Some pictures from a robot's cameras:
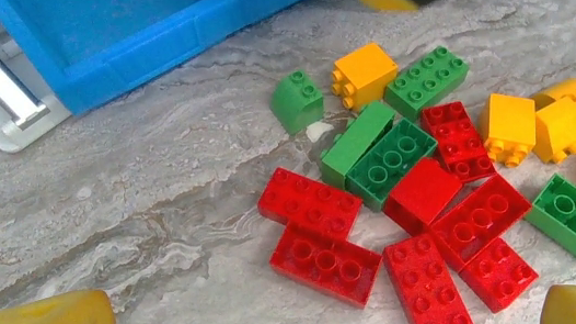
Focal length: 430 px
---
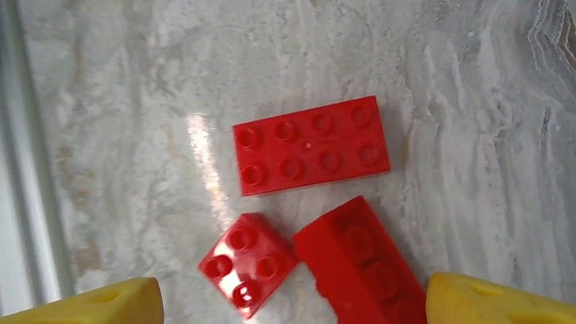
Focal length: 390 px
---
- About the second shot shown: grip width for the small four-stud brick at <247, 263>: 0.031 m
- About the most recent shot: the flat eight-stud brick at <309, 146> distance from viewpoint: 0.162 m
